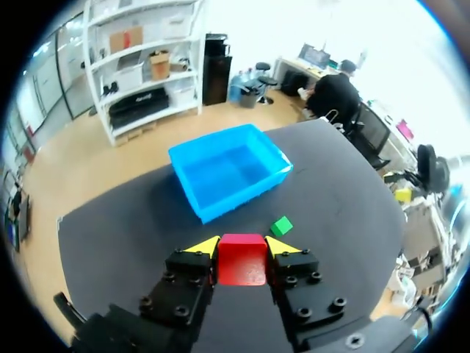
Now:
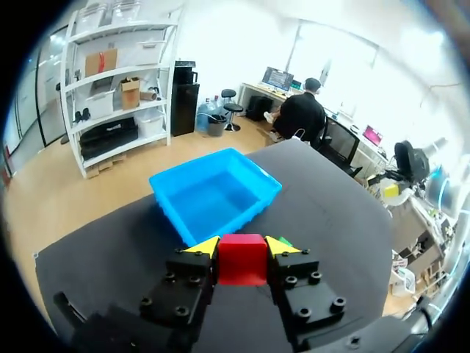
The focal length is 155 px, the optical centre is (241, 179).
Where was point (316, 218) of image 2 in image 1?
[326, 205]
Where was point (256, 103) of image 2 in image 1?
[292, 78]
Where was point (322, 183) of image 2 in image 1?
[342, 170]
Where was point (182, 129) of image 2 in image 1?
[214, 99]
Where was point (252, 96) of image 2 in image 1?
[287, 71]
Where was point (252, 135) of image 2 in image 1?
[284, 110]
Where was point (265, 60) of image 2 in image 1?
[301, 37]
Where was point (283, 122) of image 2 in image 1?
[316, 101]
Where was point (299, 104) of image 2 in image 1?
[334, 85]
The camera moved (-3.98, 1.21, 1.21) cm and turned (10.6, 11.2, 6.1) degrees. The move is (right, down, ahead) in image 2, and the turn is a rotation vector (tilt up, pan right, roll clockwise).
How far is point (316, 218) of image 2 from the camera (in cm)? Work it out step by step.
In image 1: (326, 205)
Lens distortion: too large to triangulate
Depth: about 37.7 cm
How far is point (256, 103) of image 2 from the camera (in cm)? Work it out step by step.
In image 1: (292, 78)
Lens distortion: too large to triangulate
Depth: about 258.6 cm
